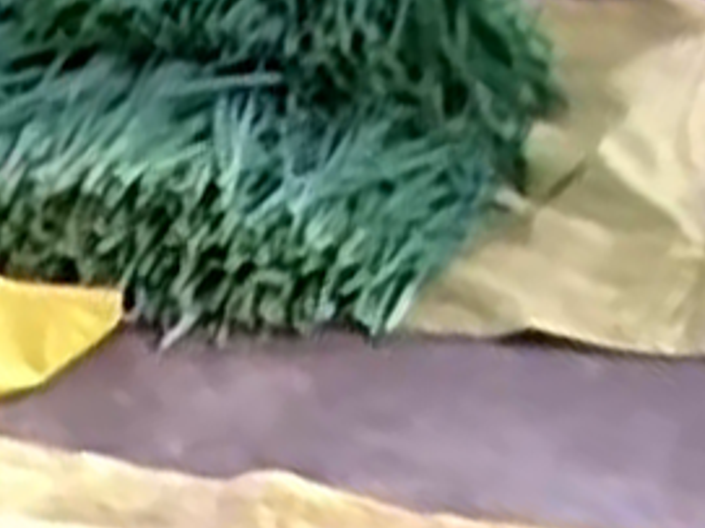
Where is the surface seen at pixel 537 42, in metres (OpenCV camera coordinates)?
(0.133, -0.162, 1.554)

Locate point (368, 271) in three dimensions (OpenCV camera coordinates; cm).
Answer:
(1.0, 0.5, 134.8)

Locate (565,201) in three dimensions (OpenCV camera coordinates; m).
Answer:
(0.145, -0.042, 1.455)

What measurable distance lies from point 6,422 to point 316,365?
19.8 centimetres

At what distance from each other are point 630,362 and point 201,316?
276mm

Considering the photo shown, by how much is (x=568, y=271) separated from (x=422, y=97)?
0.158 meters

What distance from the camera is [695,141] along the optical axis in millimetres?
1420

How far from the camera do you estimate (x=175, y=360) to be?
4.247ft

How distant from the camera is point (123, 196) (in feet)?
4.318

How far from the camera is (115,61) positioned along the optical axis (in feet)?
4.609

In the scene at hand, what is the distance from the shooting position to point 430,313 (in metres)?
1.387

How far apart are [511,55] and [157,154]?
0.325 metres

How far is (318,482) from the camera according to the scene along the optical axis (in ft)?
3.875

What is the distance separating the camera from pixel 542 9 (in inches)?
62.22

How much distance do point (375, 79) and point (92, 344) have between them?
29.2 centimetres

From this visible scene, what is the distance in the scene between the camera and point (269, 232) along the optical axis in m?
1.320

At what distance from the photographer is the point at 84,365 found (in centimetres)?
128.4

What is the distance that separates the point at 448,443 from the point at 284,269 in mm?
165
